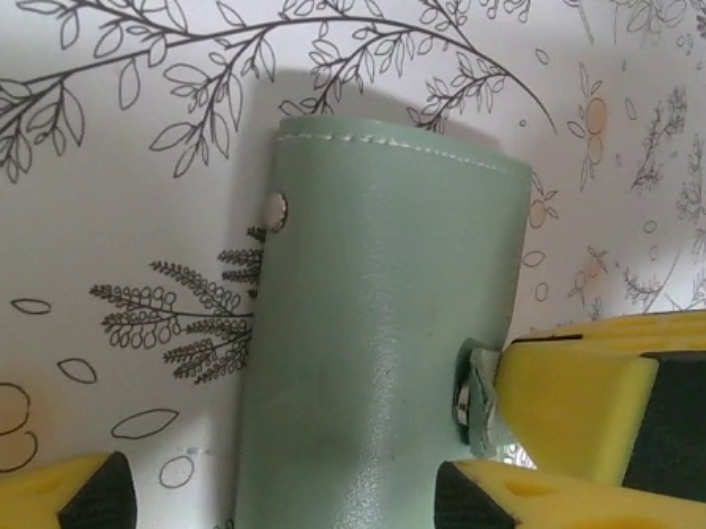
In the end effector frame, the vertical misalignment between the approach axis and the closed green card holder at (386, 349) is 1.1cm up.
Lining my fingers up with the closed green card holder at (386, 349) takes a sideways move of 1.4cm right.
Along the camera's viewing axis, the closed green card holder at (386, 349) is 10.6cm out.
